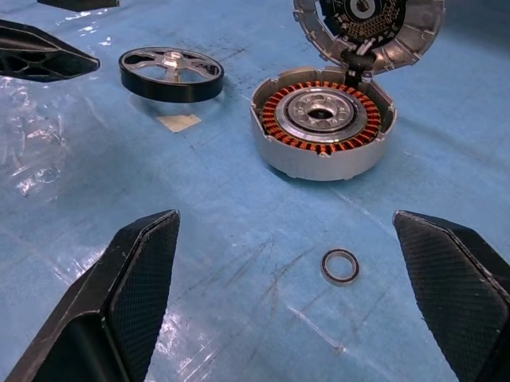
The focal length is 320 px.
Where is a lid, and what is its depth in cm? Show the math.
Location: (378, 35)
Opposite edges: (307, 36), (435, 36)
Size in the image = 435 - 307 = 128 px
Actual size ≈ 8.1 cm
Distance = focal length × actual size / size in the image = 320 × 8.1 / 128 = 20.2 cm
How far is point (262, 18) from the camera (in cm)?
35.2
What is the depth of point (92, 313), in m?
0.06
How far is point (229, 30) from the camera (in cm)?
33.9
